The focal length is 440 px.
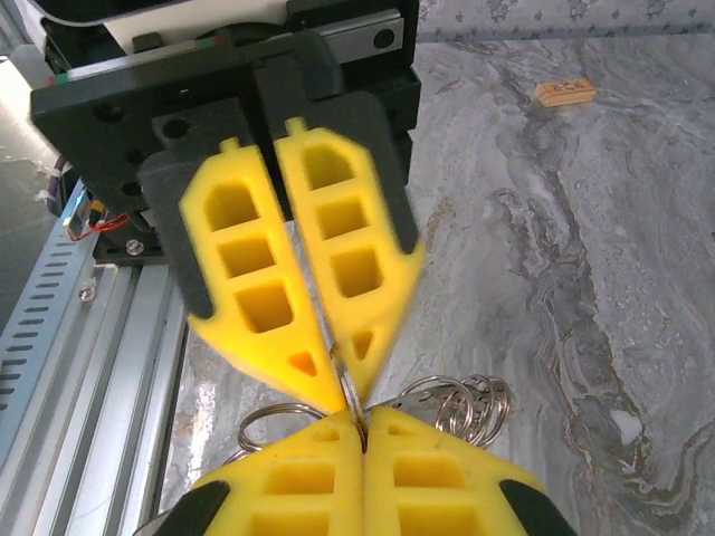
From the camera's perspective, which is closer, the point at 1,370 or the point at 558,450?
the point at 558,450

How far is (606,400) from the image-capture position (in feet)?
0.947

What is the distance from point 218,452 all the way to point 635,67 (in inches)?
25.50

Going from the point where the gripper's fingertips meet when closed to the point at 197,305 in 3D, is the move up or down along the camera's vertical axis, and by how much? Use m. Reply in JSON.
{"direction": "up", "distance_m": 0.028}

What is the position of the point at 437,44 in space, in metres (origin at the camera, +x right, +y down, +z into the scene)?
(0.107, -0.306, 0.591)

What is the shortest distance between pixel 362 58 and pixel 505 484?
113 millimetres

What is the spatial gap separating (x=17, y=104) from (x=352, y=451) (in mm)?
612

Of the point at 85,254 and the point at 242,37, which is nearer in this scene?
the point at 242,37

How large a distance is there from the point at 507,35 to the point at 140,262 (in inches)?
22.95

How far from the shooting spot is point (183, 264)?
9.3cm

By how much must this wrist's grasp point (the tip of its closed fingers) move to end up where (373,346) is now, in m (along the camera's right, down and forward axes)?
(0.002, -0.018, 0.002)

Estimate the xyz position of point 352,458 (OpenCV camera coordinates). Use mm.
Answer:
(-1, 31, 70)

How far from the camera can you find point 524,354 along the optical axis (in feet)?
1.015

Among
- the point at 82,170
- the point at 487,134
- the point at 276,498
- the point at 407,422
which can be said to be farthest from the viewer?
the point at 487,134

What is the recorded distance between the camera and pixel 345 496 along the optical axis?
60mm

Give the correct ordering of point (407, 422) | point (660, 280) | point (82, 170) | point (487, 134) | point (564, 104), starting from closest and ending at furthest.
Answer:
1. point (407, 422)
2. point (82, 170)
3. point (660, 280)
4. point (487, 134)
5. point (564, 104)

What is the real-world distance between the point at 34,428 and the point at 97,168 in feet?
0.823

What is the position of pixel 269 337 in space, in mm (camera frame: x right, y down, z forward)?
(-19, 15, 92)

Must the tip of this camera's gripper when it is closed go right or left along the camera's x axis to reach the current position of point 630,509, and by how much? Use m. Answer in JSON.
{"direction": "right", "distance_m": 0.156}

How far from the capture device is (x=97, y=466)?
0.263 metres

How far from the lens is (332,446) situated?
0.075 m

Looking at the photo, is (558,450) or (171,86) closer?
(171,86)

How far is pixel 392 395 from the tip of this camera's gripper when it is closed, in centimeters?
20.5

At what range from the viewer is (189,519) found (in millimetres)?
56

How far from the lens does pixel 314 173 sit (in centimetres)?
10.3

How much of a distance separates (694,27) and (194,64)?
837mm

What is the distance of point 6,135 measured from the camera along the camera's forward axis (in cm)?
45.6
